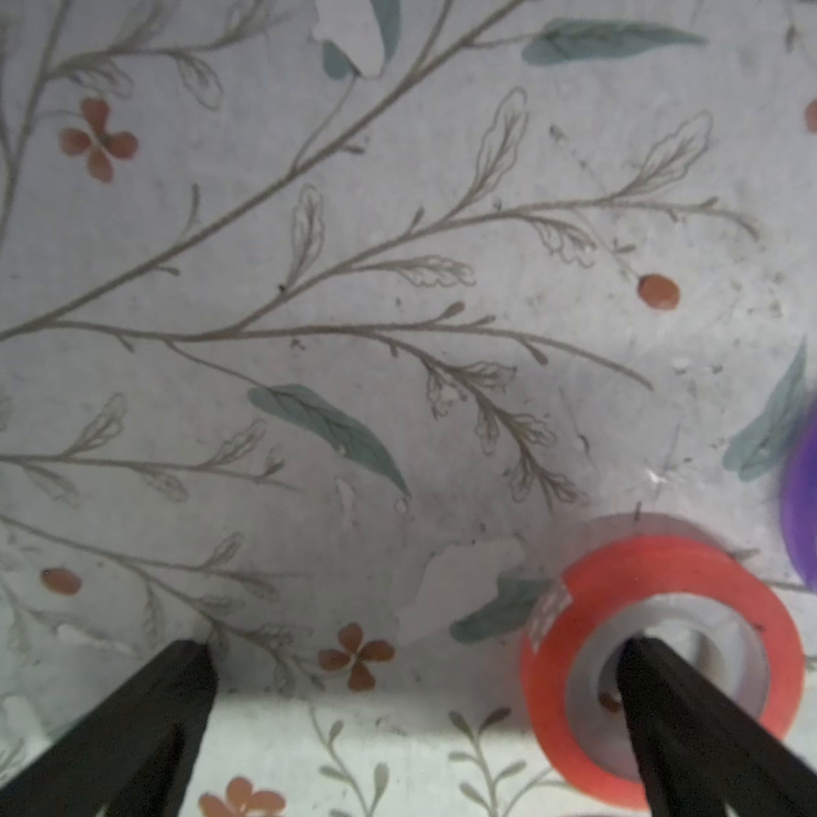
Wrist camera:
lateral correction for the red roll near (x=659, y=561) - Right
